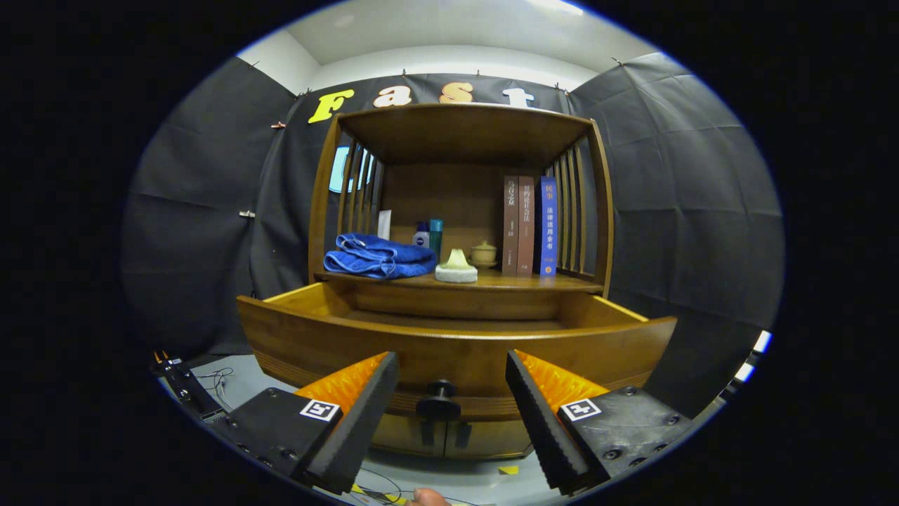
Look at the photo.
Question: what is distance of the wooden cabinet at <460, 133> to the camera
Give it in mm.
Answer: Its depth is about 469 mm.

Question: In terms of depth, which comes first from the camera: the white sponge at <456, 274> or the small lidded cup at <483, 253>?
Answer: Should be the white sponge.

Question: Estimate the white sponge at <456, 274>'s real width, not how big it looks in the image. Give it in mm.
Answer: About 64 mm across.

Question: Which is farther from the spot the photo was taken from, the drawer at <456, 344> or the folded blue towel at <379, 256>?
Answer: My answer is the folded blue towel.

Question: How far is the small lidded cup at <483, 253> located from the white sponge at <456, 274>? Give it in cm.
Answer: They're about 25.4 cm apart.

